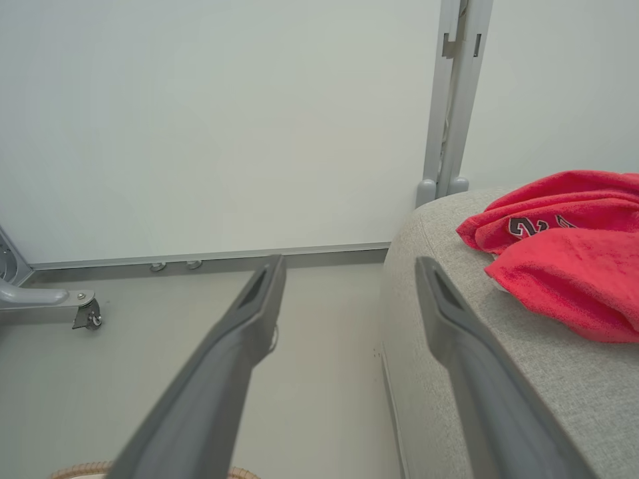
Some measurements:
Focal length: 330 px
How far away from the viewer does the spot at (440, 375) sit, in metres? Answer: 0.264 metres
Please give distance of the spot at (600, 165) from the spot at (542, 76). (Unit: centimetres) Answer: 26.1 centimetres
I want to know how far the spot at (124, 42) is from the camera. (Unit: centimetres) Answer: 59.0 centimetres
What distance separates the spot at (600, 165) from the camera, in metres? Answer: 0.683 metres
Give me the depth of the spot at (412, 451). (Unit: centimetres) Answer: 30.3 centimetres
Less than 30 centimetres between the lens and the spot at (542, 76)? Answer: no
